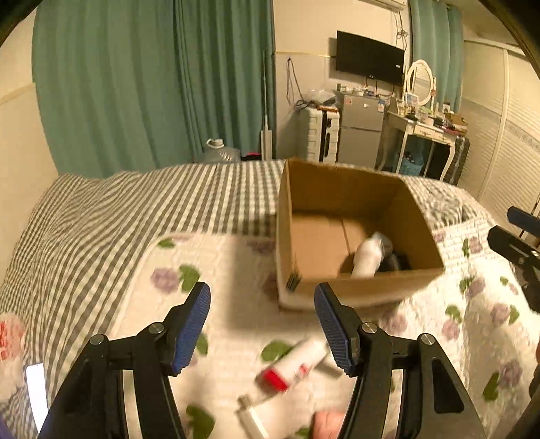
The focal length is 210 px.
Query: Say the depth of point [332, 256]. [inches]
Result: 13.2
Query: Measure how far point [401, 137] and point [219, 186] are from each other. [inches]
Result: 77.2
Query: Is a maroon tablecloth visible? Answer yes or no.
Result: No
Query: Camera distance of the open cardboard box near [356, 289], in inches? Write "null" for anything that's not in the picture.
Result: 8.2
